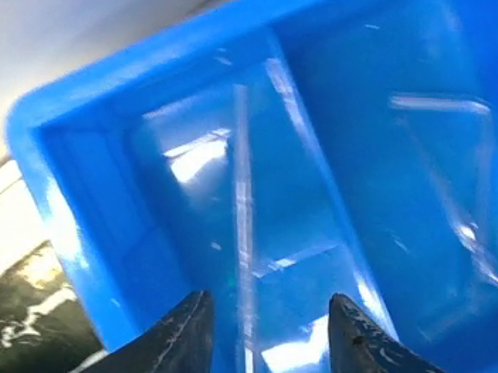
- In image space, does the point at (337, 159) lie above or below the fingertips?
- above
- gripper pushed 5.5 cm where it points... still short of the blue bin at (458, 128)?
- yes
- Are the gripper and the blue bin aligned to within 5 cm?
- no
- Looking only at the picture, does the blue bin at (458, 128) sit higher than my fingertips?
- yes
